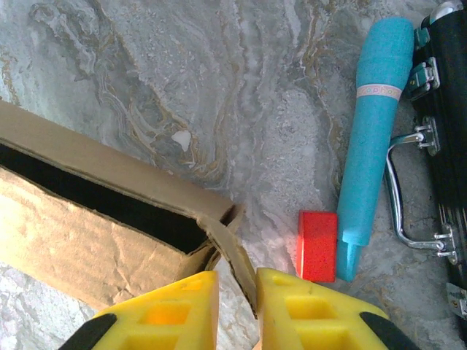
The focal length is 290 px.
Which lateral side of the fingertips, as seen in the photo, is the blue tube on? right
So in this frame, is the gripper off to the left or the right of the red block at pixel column 317, row 246? left
Considering only the vertical axis of the image, is the red block at pixel column 317, row 246 down or up from the blue tube? down
